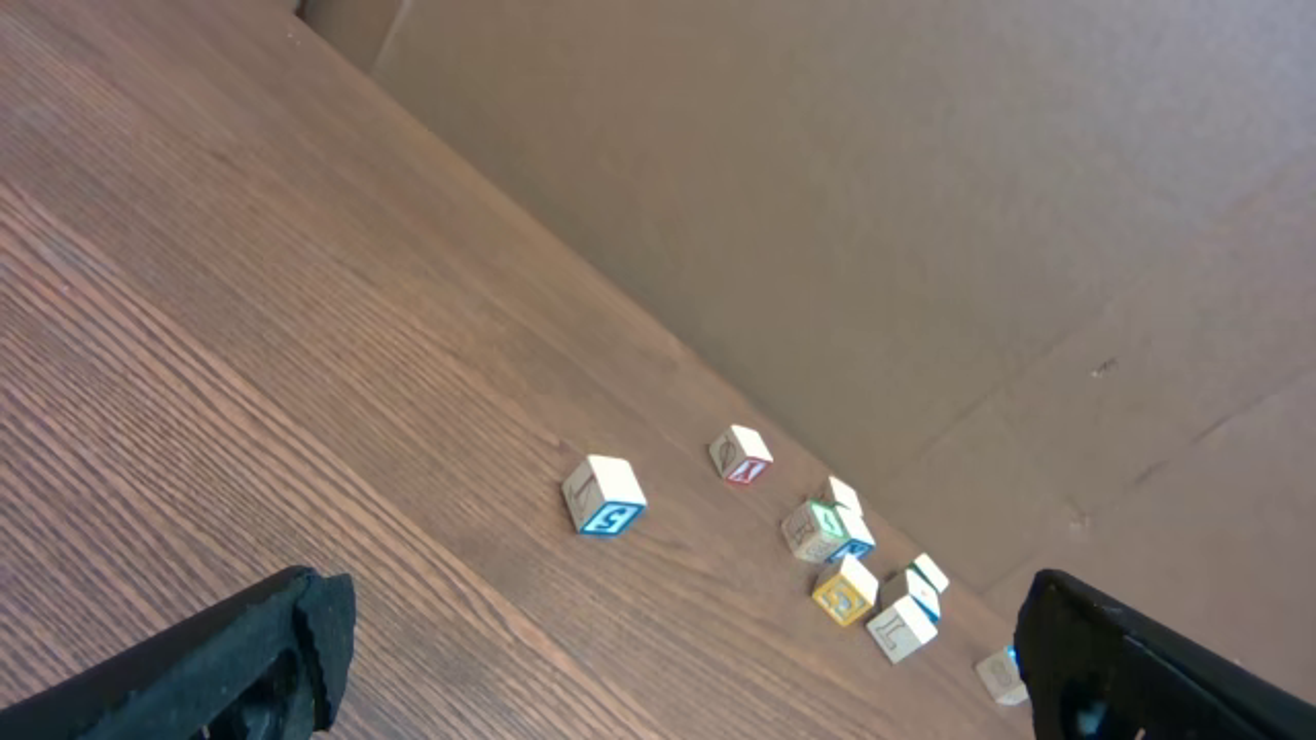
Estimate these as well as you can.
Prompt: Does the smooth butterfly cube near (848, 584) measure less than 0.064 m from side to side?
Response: Yes

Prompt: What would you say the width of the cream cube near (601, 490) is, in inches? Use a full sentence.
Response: The cream cube near (601, 490) measures 1.5 in across.

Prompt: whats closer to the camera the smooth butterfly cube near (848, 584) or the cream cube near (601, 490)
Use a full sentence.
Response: Measured from the camera, the closer of the smooth butterfly cube near (848, 584) and the cream cube near (601, 490) is the cream cube.

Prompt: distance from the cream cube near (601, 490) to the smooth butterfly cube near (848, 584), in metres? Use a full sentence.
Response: Taking depth into account, the cream cube near (601, 490) and the smooth butterfly cube near (848, 584) are 0.200 m apart.

